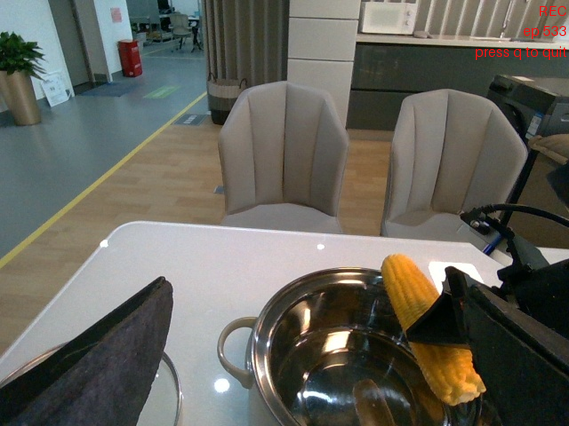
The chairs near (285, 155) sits 1.44 m from the camera.
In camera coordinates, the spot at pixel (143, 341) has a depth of 0.08 m.
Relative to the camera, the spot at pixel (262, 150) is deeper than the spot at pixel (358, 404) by 1.00 m.
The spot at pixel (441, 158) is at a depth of 1.36 m.
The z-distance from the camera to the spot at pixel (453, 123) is 1.31 m.
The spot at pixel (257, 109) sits 1.36 m from the camera.
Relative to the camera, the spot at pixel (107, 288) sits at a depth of 0.63 m.
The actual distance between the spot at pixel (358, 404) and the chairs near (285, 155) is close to 1.13 m.
